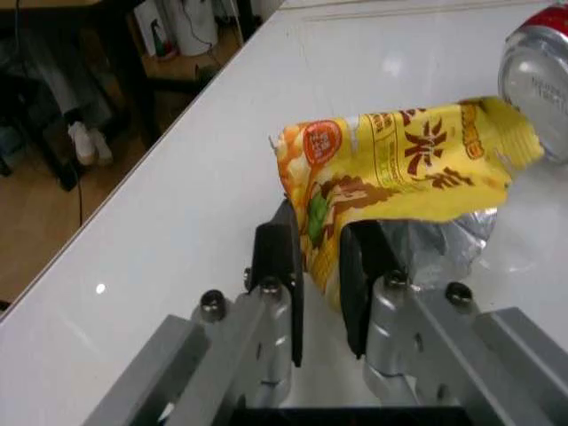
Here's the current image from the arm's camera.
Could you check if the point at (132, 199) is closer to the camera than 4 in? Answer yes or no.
no
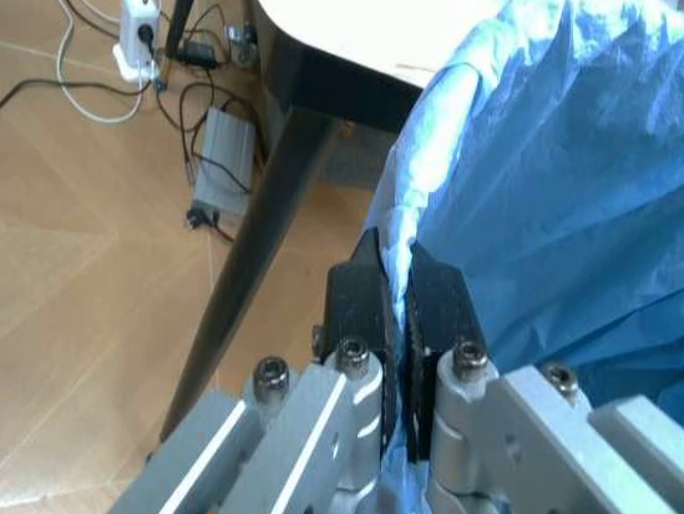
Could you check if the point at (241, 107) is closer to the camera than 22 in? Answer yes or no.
no
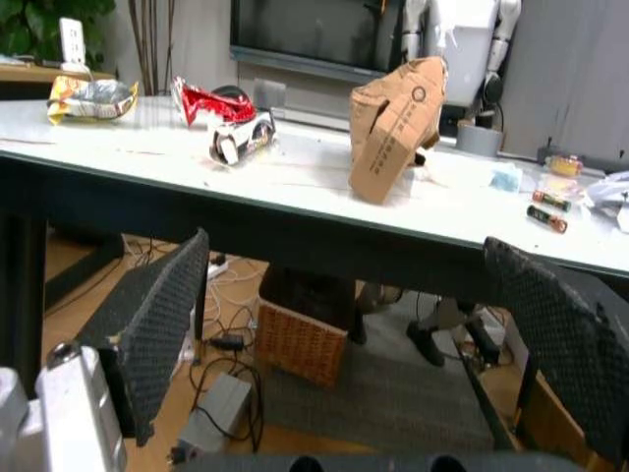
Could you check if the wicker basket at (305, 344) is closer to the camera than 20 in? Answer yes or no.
no
